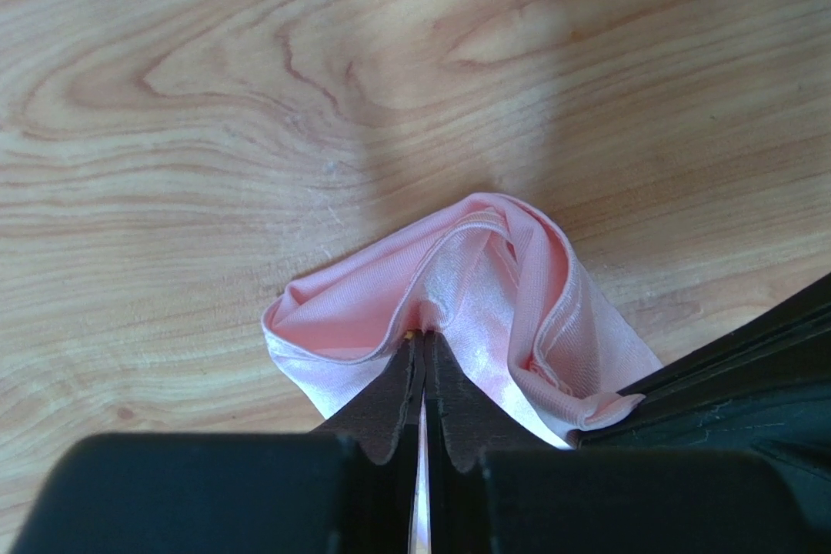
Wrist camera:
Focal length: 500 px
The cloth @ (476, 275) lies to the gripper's right.
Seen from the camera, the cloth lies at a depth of 144 millimetres.
